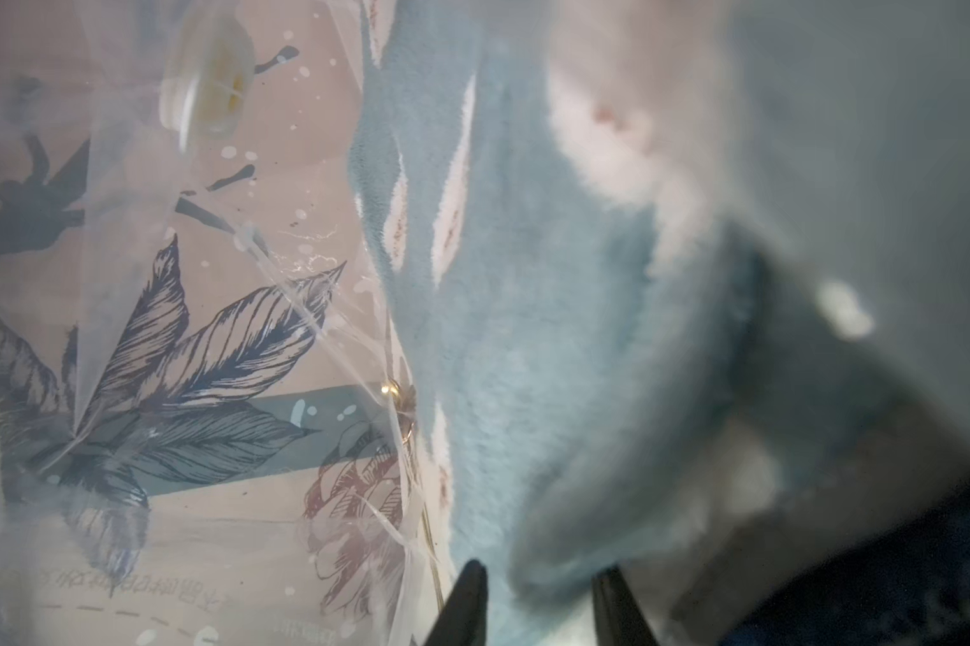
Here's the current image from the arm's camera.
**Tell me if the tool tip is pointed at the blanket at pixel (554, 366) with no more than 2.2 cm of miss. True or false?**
False

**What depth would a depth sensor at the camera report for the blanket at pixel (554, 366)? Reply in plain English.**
That's 8.7 cm.

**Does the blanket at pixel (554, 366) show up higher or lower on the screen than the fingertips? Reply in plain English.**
In the image, the blanket at pixel (554, 366) appears higher than the fingertips.

